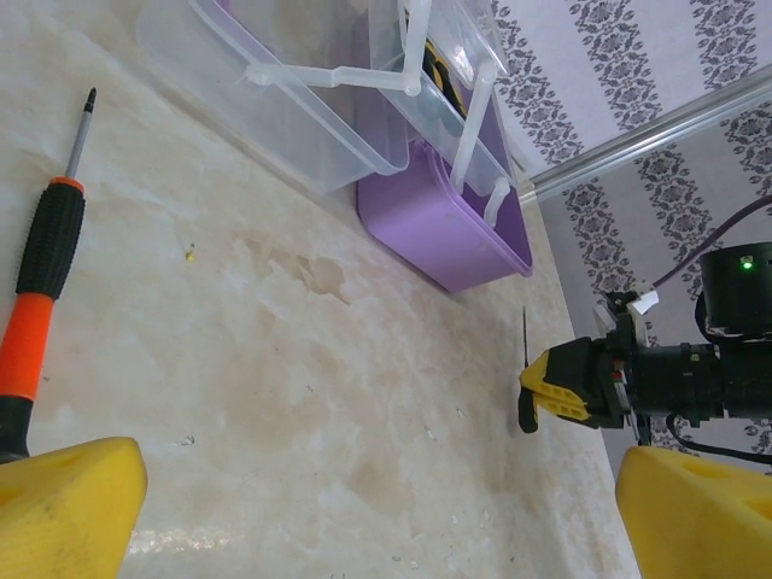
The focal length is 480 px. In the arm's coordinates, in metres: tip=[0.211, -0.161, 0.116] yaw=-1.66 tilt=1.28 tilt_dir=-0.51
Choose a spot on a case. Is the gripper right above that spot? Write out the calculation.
Case: pixel (446, 230)
Where the gripper would land: (103, 519)
Gap right in the image ≈ 0.144 m
Gap up in the image ≈ 0.197 m
Image right, in the arm's axes = (cos(yaw), sin(yaw)) = (cos(-1.66), sin(-1.66)) = (-0.089, -0.996)
Image up, in the arm's axes = (-sin(yaw), cos(yaw)) = (0.996, -0.089)
Move = gap right × image right + gap up × image up = 0.144 × (-0.089, -0.996) + 0.197 × (0.996, -0.089) = (0.183, -0.161) m
Target = tip + move = (0.211, -0.161) + (0.183, -0.161) = (0.394, -0.322) m
Distance to move = √(0.183² + (-0.161)²) = 0.244 m
Lined up (within 0.02 m)? 0.244 ≥ 0.02, so no
